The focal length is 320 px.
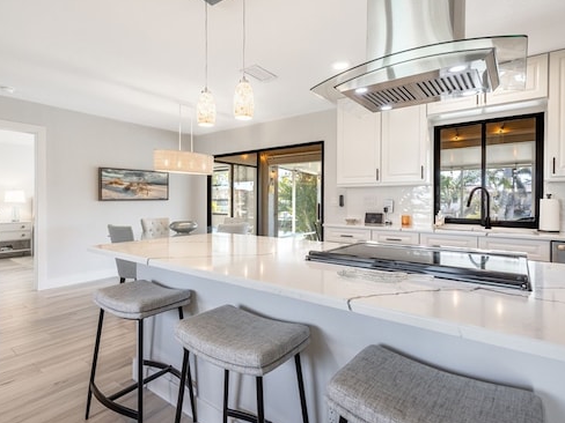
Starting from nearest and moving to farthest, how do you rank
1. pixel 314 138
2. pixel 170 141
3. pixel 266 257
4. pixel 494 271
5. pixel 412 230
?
pixel 494 271, pixel 266 257, pixel 412 230, pixel 314 138, pixel 170 141

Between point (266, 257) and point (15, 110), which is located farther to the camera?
point (15, 110)

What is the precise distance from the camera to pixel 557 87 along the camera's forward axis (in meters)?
2.79

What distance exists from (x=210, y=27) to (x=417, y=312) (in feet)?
7.39

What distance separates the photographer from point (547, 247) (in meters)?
2.73

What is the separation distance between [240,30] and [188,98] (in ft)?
5.70

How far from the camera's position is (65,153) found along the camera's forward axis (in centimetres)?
417

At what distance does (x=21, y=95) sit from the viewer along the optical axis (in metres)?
3.55

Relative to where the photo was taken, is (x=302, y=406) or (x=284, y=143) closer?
(x=302, y=406)

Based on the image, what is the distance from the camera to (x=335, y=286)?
3.64 feet

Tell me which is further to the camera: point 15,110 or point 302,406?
point 15,110

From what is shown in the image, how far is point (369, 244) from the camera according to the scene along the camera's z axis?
1.91 m

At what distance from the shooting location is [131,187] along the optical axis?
196 inches

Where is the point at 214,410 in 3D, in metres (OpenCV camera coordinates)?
(-0.37, 1.06, 1.70)

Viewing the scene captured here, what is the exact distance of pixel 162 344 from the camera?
78.2 inches

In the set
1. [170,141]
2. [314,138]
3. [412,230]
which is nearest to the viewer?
[412,230]

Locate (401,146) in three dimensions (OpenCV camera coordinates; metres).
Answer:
(1.26, -0.71, 3.54)

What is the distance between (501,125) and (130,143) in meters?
4.95

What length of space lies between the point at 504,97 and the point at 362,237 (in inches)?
71.3

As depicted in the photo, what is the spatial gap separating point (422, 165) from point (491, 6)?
159 centimetres

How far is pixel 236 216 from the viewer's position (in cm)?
569

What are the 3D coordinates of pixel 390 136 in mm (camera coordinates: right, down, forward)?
(1167, -824, 3597)

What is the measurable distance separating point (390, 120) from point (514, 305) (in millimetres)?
2974
